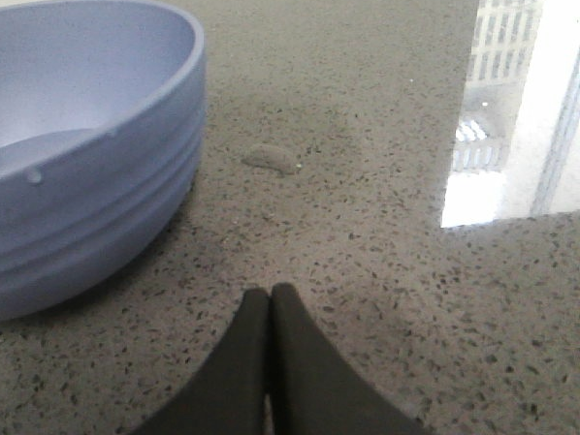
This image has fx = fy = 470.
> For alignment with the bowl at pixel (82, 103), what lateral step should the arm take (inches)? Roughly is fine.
Left: 4 in.
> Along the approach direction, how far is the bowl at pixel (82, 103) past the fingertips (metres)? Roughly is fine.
~0.14 m.
